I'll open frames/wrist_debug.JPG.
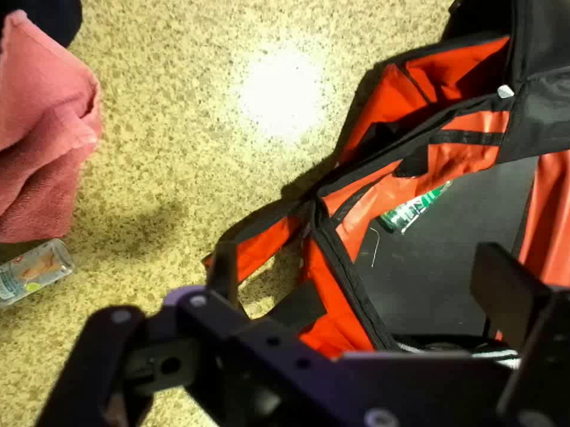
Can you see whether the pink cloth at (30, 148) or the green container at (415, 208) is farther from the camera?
the green container

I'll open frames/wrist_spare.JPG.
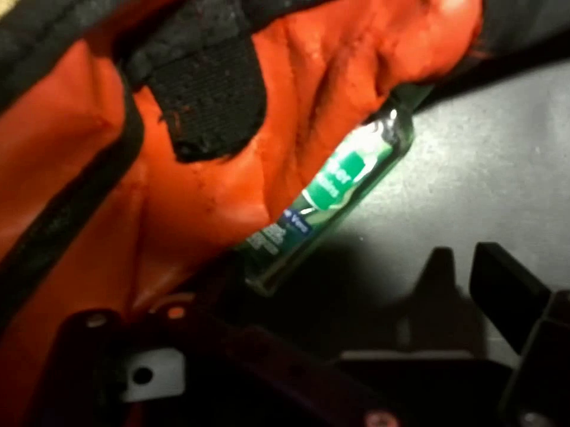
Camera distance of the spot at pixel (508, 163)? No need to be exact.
188 mm

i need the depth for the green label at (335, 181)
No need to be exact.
144 mm

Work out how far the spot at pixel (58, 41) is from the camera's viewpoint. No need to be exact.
94 mm

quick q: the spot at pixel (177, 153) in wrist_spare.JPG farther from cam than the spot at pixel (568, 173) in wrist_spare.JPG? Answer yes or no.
no

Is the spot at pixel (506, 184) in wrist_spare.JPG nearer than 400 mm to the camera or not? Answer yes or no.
yes

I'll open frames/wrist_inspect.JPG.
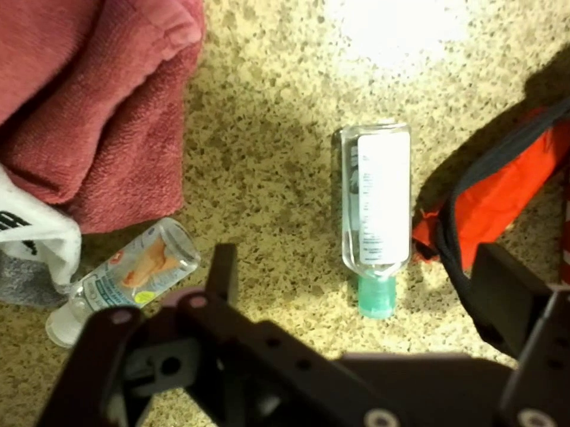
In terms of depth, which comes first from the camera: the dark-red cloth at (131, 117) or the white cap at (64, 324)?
the dark-red cloth

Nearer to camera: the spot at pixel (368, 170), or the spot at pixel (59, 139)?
the spot at pixel (59, 139)

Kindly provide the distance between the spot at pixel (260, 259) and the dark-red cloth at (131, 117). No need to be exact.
115 mm

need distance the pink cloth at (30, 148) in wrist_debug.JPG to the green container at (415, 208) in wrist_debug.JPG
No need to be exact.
368 mm

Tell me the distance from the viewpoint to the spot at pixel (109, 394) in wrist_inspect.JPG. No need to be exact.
82 mm

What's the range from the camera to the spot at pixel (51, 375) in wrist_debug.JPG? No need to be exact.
432 mm

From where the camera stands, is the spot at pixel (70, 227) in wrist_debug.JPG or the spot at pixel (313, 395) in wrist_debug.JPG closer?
the spot at pixel (313, 395) in wrist_debug.JPG

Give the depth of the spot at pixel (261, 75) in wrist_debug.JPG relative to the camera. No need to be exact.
428 mm

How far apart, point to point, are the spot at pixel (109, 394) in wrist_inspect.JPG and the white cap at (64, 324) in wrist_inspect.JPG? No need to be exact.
195 mm

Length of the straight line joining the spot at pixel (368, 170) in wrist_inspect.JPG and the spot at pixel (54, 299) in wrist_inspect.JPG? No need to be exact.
202 mm

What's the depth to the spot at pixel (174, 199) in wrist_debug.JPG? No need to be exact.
430 mm

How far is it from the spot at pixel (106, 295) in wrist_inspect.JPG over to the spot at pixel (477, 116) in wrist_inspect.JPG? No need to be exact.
234 mm

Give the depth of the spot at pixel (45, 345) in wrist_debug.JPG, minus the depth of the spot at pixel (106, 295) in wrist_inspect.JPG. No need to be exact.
186 mm

